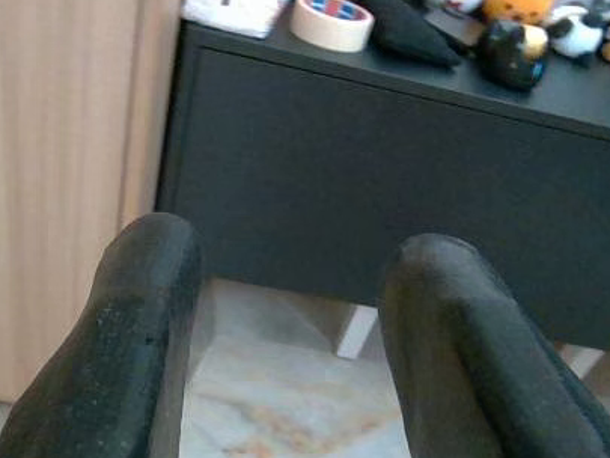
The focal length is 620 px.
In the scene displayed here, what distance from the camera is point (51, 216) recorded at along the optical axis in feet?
1.871

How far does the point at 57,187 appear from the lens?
1.804 ft

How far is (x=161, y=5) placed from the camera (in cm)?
50.2

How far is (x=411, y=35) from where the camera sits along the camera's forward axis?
73.9cm

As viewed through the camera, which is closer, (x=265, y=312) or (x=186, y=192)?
(x=186, y=192)

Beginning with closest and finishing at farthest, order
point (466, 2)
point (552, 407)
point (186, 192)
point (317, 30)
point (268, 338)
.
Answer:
point (552, 407), point (317, 30), point (186, 192), point (466, 2), point (268, 338)

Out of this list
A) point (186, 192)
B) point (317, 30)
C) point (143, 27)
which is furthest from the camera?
point (186, 192)

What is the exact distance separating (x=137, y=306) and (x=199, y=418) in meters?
0.909

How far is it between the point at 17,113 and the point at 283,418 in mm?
650

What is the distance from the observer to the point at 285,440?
0.937m

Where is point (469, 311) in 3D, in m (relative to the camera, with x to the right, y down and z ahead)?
(0.020, 0.010, 0.077)

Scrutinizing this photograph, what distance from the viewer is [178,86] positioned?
2.199 ft

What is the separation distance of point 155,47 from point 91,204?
0.523 ft

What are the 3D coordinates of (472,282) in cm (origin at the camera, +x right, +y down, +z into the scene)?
(2.2, 0.7, 8.4)

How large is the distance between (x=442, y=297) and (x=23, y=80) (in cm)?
49.4

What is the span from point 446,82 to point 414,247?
2.155ft

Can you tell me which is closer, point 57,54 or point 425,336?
point 425,336

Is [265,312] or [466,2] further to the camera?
[265,312]

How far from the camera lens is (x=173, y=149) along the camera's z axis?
71.8 cm

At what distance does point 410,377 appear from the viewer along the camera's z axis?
0.092 m

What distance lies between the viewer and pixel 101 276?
81 millimetres

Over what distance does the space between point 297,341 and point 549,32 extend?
644 mm

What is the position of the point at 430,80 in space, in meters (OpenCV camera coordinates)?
(0.139, -0.168, 0.707)
